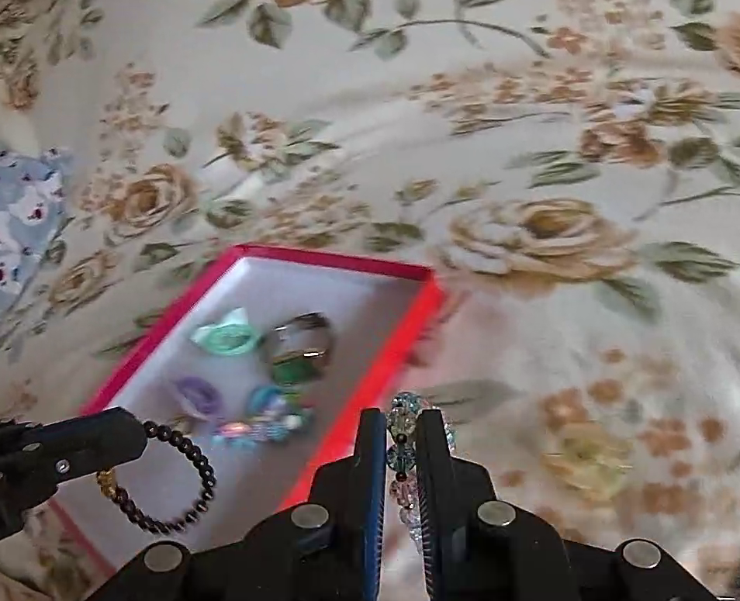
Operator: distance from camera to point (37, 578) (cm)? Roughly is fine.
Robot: 26 cm.
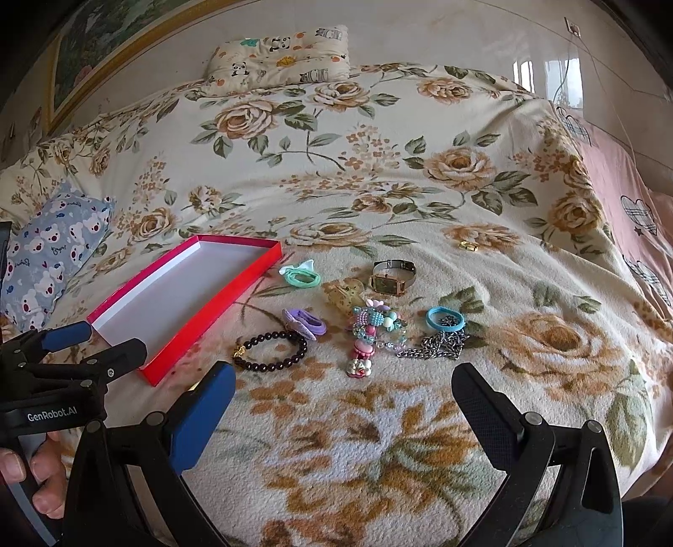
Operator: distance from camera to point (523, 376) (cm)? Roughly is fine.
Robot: 16 cm.
